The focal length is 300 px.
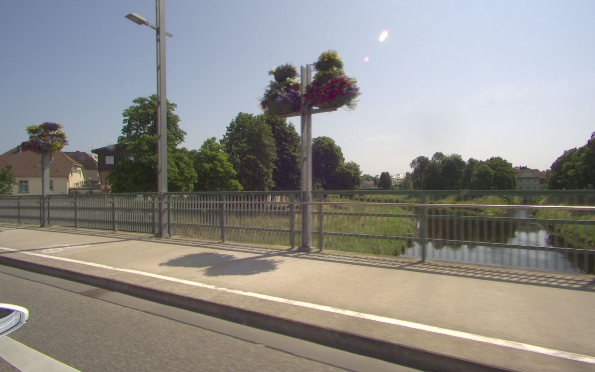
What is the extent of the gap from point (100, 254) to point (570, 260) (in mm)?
8864

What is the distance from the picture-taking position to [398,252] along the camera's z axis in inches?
1506

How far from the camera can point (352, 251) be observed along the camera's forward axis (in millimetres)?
29268

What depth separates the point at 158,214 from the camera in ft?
30.5

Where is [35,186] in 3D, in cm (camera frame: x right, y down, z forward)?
(-4754, -98, 5510)

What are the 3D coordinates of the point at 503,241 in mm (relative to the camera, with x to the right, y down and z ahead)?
(3348, 772, 4963)

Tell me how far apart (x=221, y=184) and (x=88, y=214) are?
32.2 metres

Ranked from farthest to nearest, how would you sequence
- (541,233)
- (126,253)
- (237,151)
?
(237,151), (126,253), (541,233)

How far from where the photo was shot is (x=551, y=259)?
4733mm

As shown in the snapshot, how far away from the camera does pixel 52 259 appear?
6.48 metres

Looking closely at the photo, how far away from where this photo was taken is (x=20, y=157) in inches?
2246

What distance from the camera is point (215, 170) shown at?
41.1m

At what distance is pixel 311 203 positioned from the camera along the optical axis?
6829 mm

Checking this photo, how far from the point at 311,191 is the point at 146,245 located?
447cm

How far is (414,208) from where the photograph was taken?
5632 millimetres

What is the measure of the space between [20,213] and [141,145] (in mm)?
18679

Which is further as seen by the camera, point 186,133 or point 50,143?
point 186,133

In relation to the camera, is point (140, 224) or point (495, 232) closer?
point (495, 232)

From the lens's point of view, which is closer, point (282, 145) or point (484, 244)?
point (484, 244)

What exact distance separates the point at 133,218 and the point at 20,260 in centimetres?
353

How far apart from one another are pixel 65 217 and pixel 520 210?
14700mm

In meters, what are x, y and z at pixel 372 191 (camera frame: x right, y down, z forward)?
(1.50, -0.01, 6.08)

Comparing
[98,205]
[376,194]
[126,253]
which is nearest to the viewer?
[376,194]
